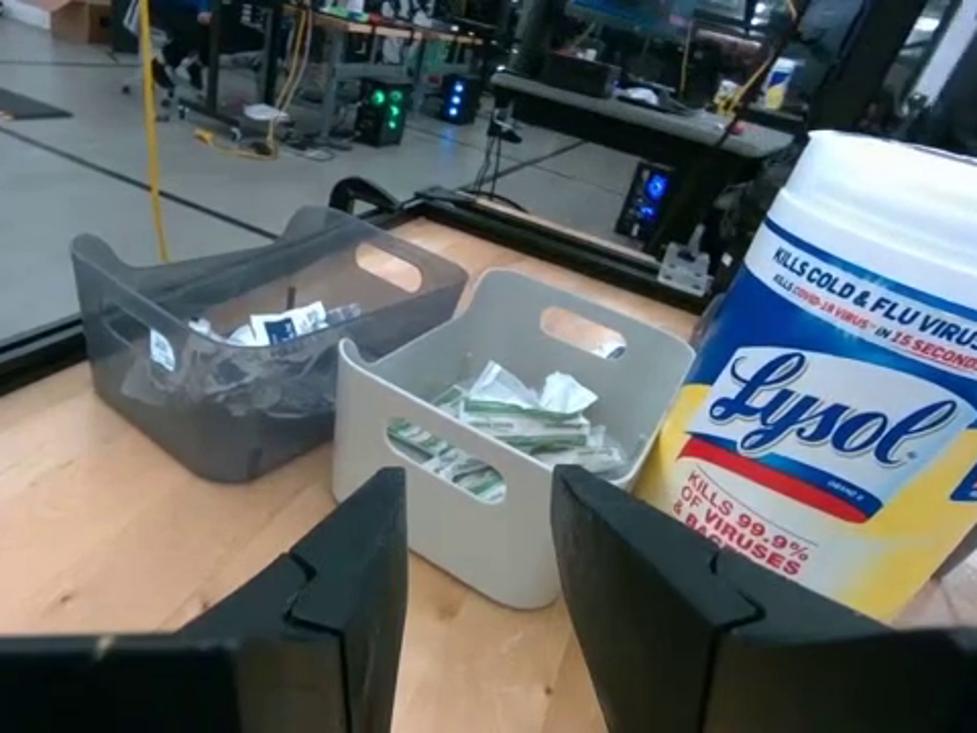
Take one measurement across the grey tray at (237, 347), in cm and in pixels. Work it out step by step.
Physical span ≈ 18.9 cm
Opposite edges: (92, 367), (439, 324)
Span in pixels = √((439 − 92)² + (367 − 324)²) = 350 px
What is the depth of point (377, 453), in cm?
29.0
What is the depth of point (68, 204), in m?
2.468
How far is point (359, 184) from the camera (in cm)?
69.9
